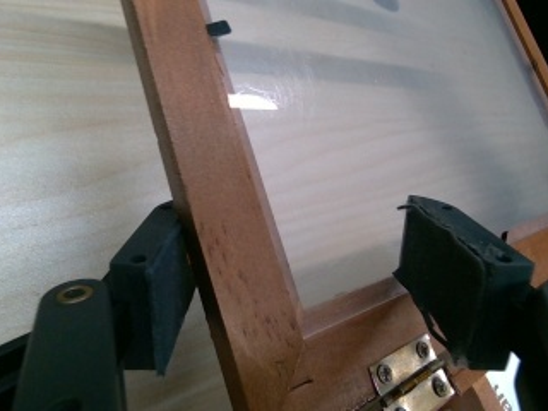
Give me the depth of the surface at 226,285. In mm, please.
I'd estimate 73mm.
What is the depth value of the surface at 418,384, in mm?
79mm.
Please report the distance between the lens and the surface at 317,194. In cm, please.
Its depth is about 17.7cm.
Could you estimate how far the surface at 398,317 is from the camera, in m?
Its depth is about 0.086m.
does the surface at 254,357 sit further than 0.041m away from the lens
Yes.
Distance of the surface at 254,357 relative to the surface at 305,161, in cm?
Best guess: 12.6cm.
